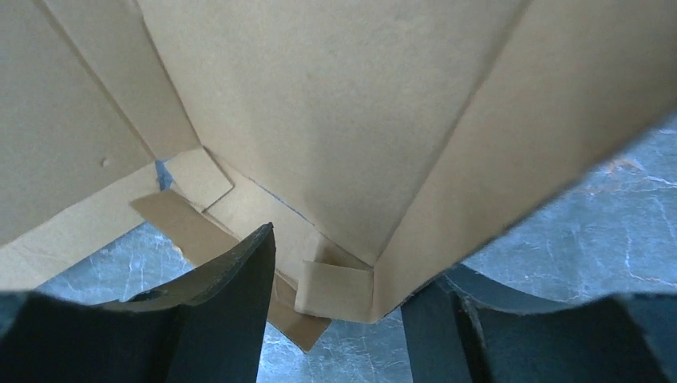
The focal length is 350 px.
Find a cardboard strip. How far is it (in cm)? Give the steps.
Pixel: (102, 217)
Opposite edges: (66, 209), (92, 252)
Size in the image = sqrt((92 - 66)^2 + (252 - 209)^2) = 50 px
True size: about 2.9 cm
Depth = focal length * true size / size in the image = 350 * 2.9 / 50 = 20.3 cm
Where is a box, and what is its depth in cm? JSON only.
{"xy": [379, 124], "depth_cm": 9.4}
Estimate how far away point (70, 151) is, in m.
0.170
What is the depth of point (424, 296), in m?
0.104
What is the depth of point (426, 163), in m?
0.094
